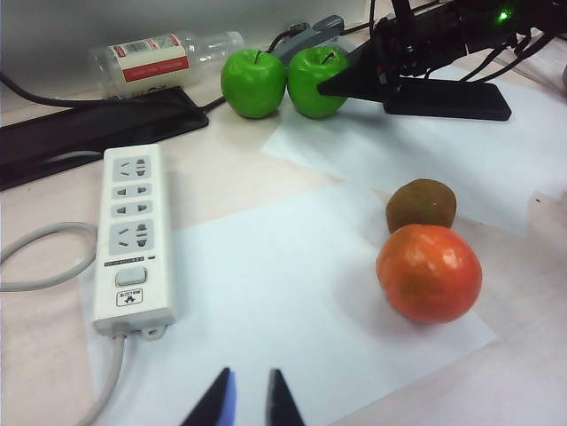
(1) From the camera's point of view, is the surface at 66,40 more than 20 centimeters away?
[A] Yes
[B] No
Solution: A
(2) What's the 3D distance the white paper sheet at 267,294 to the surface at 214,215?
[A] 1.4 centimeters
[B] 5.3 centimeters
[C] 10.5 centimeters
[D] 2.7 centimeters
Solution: C
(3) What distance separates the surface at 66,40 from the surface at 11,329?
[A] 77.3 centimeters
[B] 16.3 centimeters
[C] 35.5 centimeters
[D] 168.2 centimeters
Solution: C
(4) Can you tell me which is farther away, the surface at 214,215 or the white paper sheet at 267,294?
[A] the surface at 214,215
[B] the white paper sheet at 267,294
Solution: A
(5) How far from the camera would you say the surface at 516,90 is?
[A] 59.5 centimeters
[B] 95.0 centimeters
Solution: A
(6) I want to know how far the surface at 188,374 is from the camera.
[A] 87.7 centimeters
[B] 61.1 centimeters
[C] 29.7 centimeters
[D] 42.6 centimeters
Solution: C
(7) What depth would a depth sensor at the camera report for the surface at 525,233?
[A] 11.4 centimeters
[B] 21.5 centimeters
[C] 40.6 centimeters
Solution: C
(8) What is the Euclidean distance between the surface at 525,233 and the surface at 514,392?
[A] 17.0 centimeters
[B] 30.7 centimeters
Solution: A
